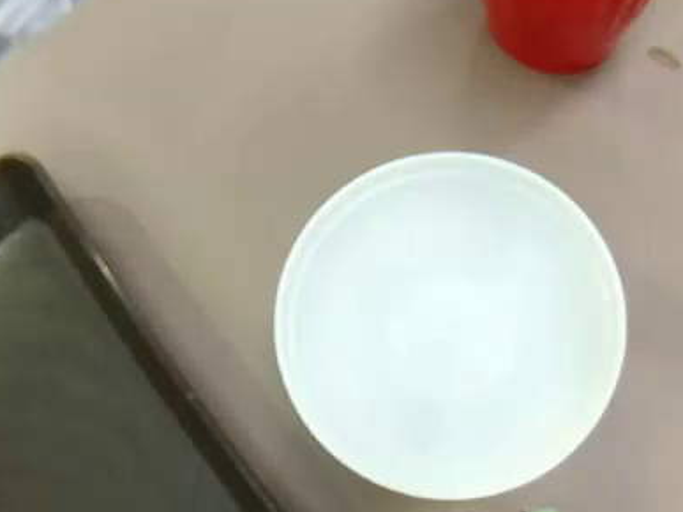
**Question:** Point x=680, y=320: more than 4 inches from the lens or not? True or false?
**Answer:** true

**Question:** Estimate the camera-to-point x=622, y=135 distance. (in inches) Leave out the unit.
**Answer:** 11

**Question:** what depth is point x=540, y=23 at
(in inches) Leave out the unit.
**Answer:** 9

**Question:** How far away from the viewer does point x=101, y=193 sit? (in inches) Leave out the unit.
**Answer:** 11

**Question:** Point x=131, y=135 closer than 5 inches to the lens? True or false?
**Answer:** false

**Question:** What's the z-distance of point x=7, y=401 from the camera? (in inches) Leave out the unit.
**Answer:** 9

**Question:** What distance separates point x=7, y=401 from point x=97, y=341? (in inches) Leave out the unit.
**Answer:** 2

